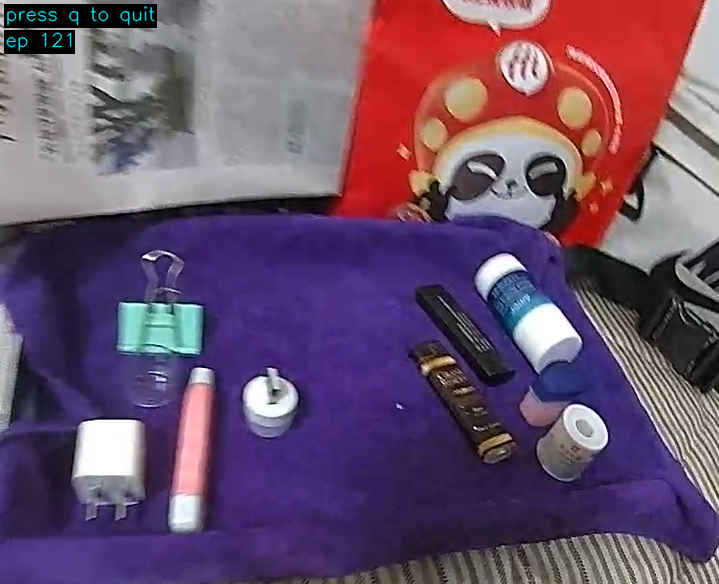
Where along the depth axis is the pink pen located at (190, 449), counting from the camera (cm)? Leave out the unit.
24.0

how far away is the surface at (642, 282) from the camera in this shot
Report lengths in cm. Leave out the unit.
44.8

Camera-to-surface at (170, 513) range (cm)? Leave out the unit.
23.0

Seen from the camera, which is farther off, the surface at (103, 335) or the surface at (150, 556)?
surface at (103, 335)

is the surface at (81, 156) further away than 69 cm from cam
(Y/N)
N.

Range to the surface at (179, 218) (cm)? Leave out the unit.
33.8

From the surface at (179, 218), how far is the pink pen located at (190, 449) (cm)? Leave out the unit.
15.4

